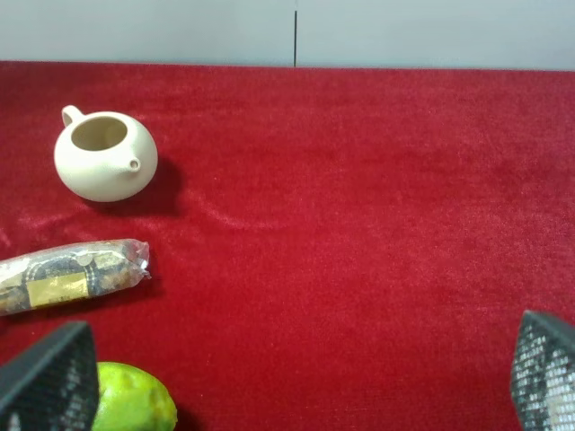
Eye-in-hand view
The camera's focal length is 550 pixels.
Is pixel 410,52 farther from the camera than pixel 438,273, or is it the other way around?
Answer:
Pixel 410,52
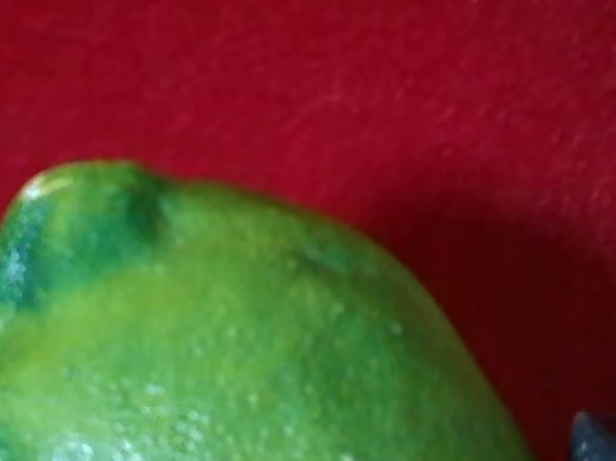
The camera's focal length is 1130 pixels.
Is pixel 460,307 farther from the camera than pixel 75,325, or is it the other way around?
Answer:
Pixel 460,307
